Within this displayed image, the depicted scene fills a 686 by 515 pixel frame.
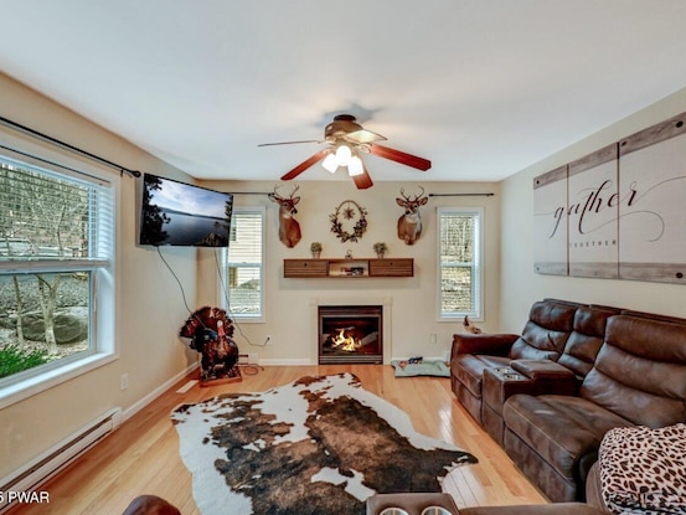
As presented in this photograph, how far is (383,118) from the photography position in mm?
2448

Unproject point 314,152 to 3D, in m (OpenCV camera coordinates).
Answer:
(-0.29, -1.10, 3.26)

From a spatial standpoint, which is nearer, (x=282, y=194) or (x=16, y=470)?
(x=16, y=470)

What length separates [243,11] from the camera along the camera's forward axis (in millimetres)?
1431

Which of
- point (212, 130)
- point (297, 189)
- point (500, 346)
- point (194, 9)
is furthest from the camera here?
point (297, 189)

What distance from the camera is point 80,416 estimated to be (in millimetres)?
2456

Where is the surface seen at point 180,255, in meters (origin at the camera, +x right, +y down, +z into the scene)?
(-2.02, -0.03, 3.97)

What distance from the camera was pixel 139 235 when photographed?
315 centimetres

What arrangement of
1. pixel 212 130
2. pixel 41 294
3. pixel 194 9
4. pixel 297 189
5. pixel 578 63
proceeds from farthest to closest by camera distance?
pixel 297 189, pixel 212 130, pixel 41 294, pixel 578 63, pixel 194 9

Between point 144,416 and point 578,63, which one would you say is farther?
point 144,416

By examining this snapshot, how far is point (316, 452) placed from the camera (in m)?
2.36

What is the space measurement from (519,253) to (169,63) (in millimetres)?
4001

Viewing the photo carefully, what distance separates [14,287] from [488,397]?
350cm

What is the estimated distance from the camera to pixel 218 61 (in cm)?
179

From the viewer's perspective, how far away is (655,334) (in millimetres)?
1943

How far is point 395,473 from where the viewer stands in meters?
2.09

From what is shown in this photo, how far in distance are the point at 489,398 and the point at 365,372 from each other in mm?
1859

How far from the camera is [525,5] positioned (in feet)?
4.40

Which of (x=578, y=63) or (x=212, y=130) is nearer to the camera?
(x=578, y=63)

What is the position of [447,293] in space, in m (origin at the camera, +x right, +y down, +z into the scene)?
(1.54, 0.53, 4.51)

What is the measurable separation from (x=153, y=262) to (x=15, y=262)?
4.53 feet

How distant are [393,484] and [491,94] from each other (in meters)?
2.66

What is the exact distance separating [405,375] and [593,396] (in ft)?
6.85
